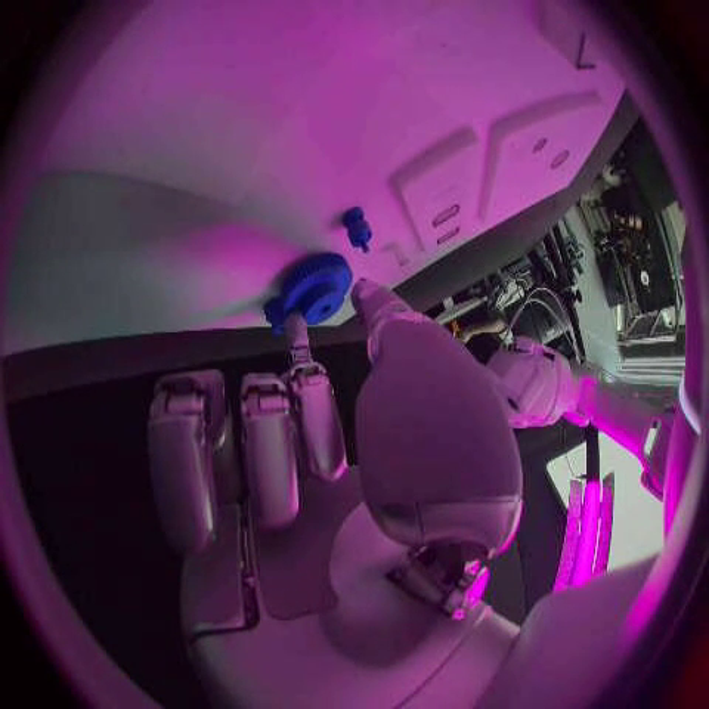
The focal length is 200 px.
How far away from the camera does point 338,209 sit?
98mm

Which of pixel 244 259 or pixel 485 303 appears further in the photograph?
pixel 485 303

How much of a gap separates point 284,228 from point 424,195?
0.083 m

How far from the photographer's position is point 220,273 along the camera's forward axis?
3.90 inches

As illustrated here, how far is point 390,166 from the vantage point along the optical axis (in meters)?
0.082

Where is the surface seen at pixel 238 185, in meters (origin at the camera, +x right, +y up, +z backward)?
(-0.042, 0.053, -0.061)

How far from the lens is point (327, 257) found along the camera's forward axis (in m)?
0.131

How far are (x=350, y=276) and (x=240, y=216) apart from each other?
0.295 ft

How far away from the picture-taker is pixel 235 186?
0.060 m

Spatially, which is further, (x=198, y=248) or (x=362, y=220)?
(x=362, y=220)

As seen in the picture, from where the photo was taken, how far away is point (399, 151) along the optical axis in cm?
7.5

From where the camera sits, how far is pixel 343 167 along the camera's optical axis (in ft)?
0.246

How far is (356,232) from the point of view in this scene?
0.104 m

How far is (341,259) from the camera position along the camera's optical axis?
5.42 inches

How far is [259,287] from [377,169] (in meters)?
0.097

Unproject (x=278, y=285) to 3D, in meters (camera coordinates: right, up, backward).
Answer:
(-0.051, 0.041, -0.140)

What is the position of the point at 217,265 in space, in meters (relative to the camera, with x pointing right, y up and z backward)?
(-0.071, 0.039, -0.092)

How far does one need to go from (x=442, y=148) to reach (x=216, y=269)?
0.432 feet

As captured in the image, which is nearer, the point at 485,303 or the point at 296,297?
the point at 296,297

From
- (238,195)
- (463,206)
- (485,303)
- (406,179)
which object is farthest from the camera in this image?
(485,303)

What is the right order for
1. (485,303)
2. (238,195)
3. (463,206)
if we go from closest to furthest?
1. (238,195)
2. (463,206)
3. (485,303)

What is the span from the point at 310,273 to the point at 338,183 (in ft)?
0.176

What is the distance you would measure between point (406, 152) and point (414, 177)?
13 mm
